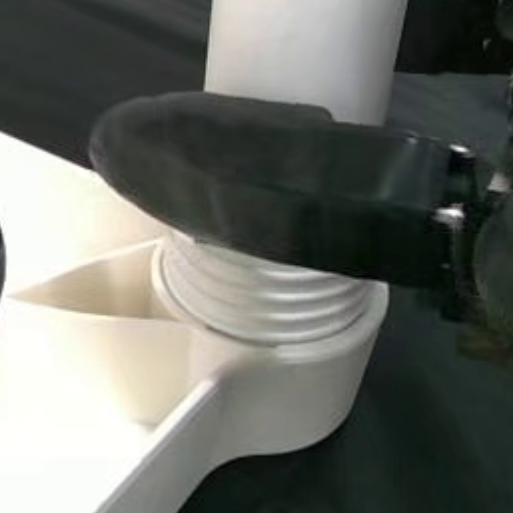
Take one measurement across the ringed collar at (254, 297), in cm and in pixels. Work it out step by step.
Physical span ≈ 4.9 cm
Edge pixels: (152, 271), (355, 324)
Span in pixels = √((355 − 152)² + (324 − 271)²) = 210 px
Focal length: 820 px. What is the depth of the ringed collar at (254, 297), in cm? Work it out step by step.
Depth = focal length × physical span ÷ span in pixels = 820 × 4.9 ÷ 210 = 19.1 cm
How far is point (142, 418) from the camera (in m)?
0.209
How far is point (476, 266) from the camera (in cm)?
11.8
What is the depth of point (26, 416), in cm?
21.2
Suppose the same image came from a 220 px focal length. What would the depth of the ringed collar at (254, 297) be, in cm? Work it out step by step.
Depth = focal length × physical span ÷ span in pixels = 220 × 4.9 ÷ 210 = 5.1 cm
